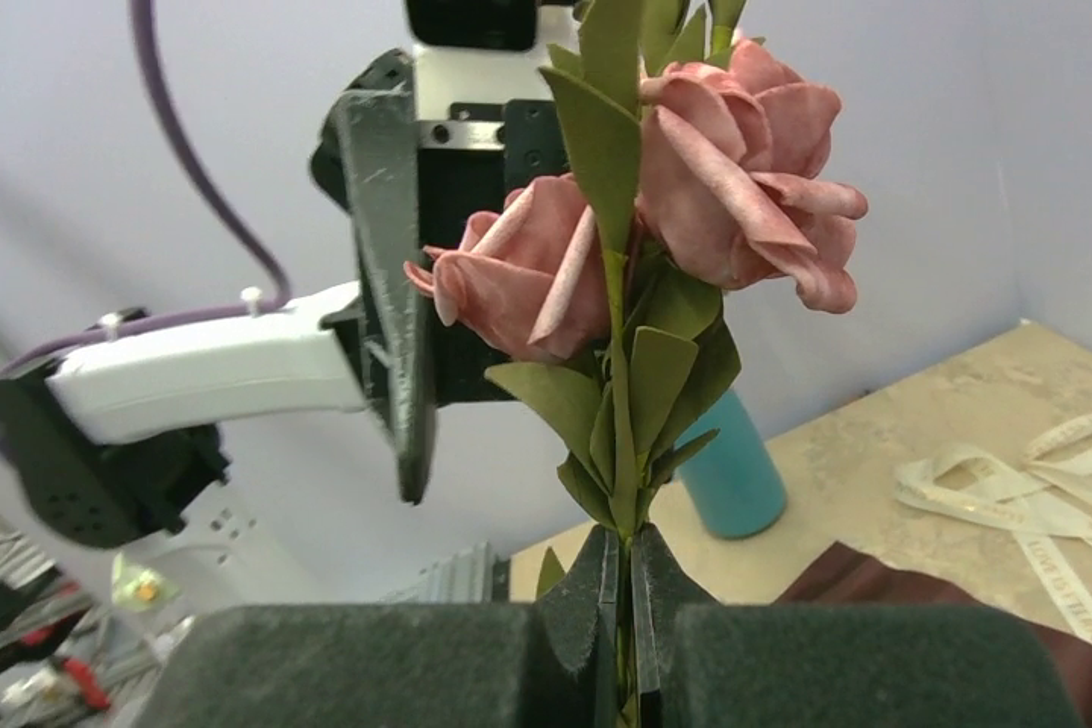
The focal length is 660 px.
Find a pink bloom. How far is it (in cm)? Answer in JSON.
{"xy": [751, 223], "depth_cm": 10.9}
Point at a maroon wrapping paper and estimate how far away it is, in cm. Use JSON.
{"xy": [845, 577], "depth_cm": 59.1}
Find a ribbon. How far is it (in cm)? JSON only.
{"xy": [1010, 501], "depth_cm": 58.9}
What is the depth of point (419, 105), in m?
0.218
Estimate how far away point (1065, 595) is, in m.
0.500
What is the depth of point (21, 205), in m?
0.634
